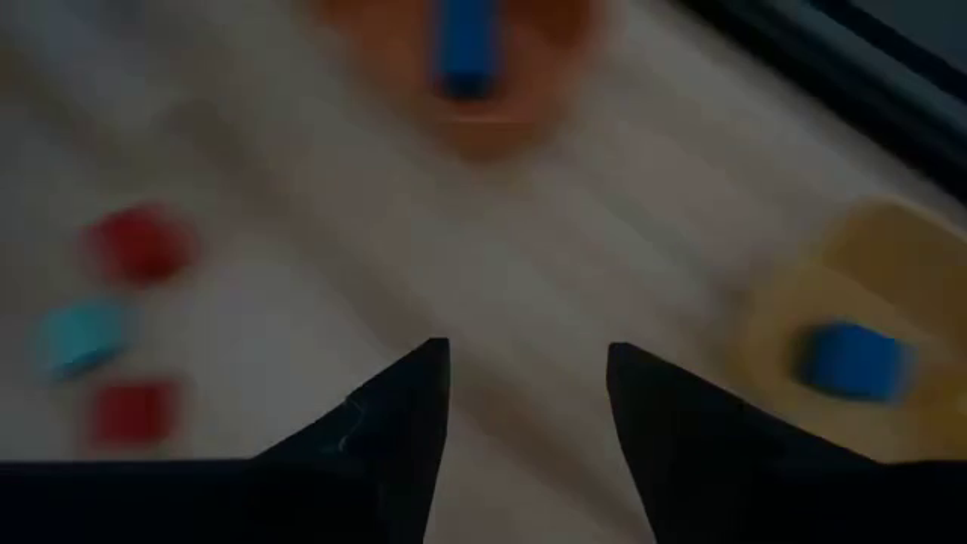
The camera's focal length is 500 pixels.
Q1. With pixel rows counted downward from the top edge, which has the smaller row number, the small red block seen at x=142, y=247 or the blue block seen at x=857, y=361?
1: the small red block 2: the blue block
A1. 1

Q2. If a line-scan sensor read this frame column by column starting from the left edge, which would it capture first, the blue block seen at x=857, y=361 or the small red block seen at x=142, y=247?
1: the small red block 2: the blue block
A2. 1

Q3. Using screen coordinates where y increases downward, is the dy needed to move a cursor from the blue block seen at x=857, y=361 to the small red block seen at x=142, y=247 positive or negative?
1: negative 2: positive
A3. 1

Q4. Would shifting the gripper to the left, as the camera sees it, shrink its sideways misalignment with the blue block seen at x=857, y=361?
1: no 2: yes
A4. 1

